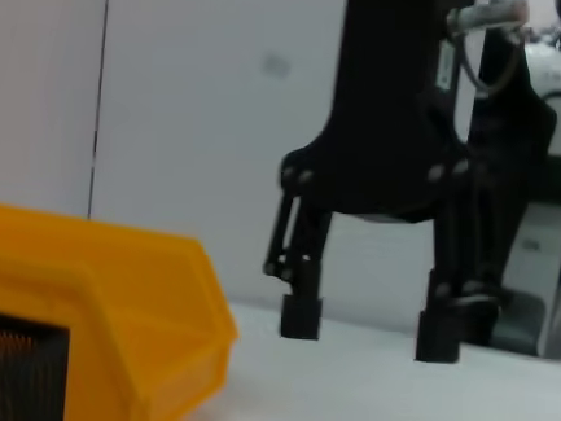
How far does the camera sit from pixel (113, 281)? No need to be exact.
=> about 21 in
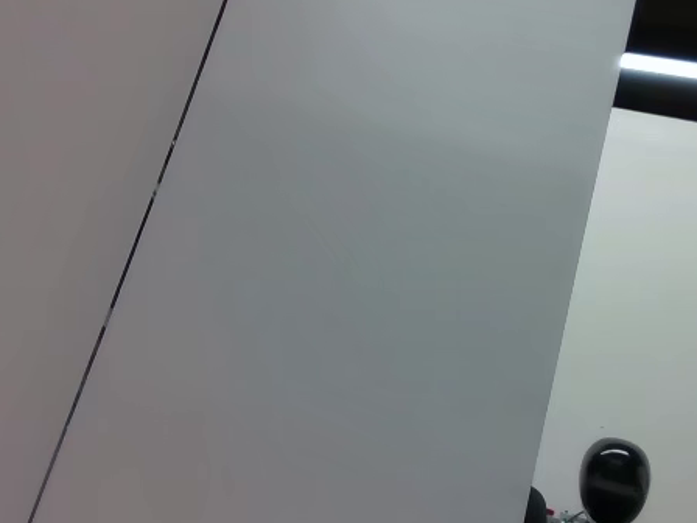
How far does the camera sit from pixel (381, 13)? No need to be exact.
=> about 37 in
